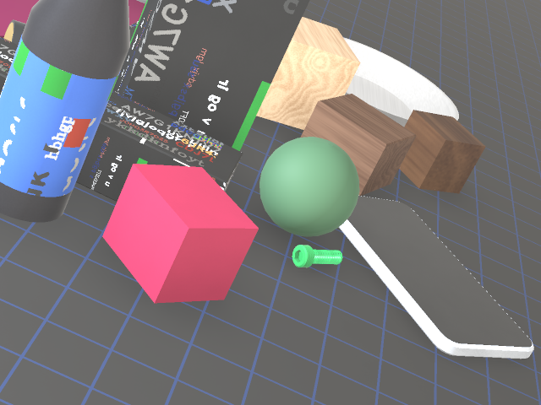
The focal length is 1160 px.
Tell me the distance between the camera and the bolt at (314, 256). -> Around 63.4 cm
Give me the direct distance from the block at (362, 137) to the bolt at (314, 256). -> Around 13.5 cm
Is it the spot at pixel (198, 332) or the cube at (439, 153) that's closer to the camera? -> The spot at pixel (198, 332)
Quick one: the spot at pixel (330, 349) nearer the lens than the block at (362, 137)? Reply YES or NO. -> YES
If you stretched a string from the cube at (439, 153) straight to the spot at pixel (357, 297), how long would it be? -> Around 19.9 cm
